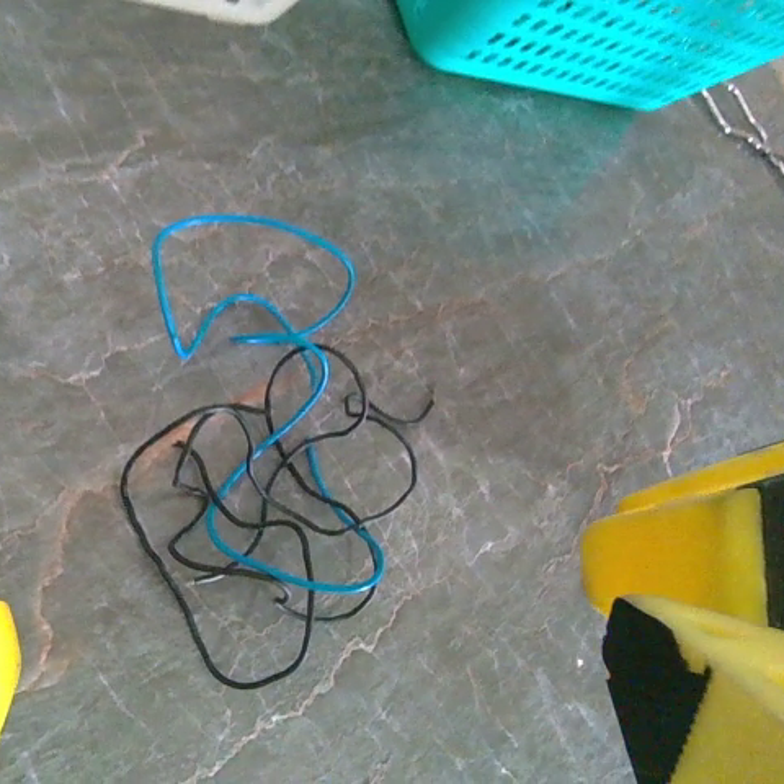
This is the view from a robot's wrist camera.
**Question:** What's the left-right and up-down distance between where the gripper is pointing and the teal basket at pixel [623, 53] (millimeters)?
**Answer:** Right 150 millimeters, up 86 millimeters

